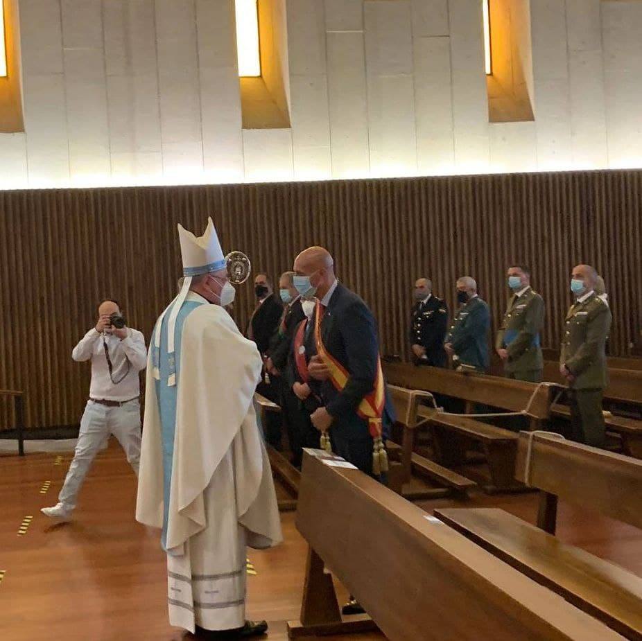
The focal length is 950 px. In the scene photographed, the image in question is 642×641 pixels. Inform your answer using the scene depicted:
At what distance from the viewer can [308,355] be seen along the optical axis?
5105 millimetres

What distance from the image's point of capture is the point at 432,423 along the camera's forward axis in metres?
7.94

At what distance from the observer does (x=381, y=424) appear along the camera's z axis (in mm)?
4355

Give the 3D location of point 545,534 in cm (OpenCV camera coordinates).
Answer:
(94, 89, 397)

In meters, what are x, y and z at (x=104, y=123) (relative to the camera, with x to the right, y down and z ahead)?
(-2.48, -2.26, 10.89)

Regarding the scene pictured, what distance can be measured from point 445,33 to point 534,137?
1672mm

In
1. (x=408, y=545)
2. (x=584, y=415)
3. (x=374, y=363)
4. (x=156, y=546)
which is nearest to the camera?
(x=408, y=545)

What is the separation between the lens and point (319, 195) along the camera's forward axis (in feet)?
37.1

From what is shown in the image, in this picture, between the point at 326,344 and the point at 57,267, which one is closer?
the point at 326,344

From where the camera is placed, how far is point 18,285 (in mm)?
10797

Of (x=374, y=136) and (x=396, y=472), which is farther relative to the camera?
(x=374, y=136)

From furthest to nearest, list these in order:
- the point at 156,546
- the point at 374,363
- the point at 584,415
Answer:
the point at 584,415
the point at 156,546
the point at 374,363

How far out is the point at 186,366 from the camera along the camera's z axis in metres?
4.01

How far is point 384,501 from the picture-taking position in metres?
3.12

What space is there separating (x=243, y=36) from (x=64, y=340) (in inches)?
169

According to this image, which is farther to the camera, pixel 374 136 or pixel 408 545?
pixel 374 136

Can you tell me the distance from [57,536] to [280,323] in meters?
3.06

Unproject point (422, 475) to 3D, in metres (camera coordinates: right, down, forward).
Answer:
(0.79, 1.21, 7.43)

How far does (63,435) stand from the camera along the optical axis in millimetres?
10883

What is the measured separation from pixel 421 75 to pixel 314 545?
28.3 feet

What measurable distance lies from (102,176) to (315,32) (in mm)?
3026

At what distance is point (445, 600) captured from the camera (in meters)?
2.41

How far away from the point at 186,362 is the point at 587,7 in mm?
9572
